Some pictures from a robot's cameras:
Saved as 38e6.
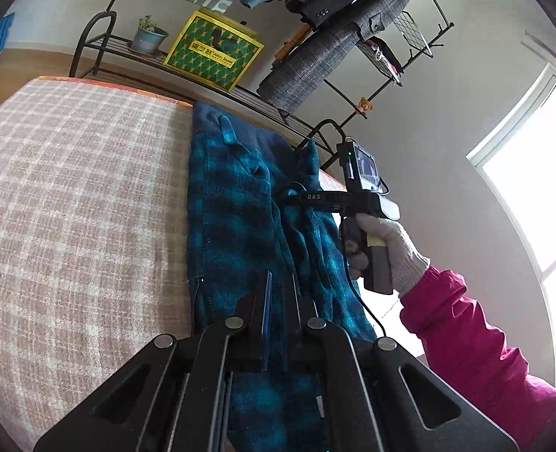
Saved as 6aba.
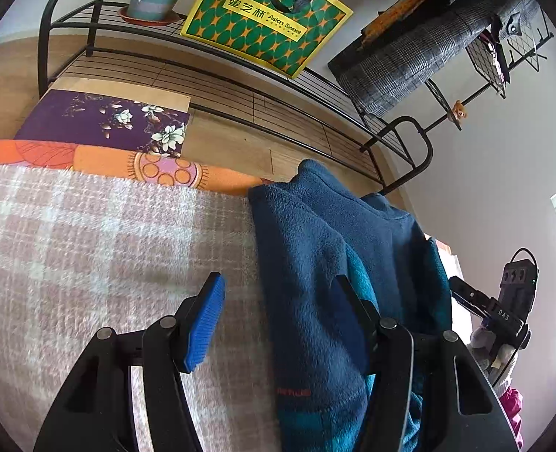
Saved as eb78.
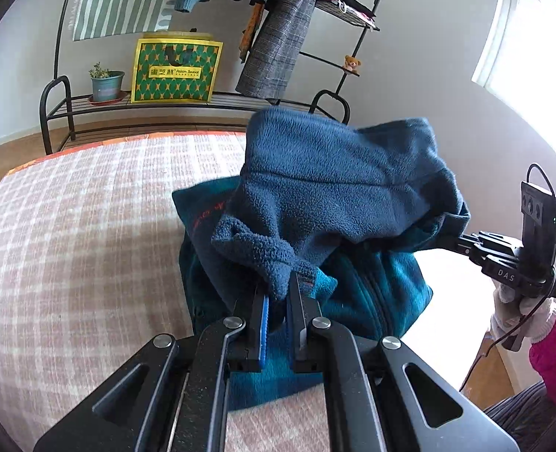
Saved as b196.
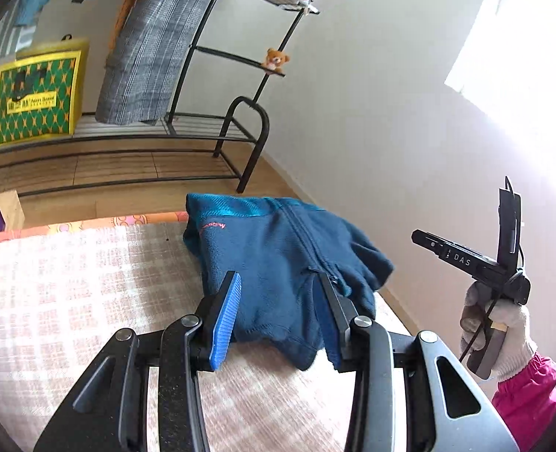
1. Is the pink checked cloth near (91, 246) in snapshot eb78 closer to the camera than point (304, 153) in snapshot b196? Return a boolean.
true
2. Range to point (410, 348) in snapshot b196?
2.6 inches
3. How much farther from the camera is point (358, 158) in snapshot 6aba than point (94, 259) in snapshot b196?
38.4 inches
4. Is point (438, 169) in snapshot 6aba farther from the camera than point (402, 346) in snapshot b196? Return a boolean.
true
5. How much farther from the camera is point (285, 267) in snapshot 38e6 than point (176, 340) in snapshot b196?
10.2 inches
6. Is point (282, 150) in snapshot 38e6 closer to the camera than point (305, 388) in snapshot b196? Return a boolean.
false
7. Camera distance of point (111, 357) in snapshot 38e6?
5.8 inches
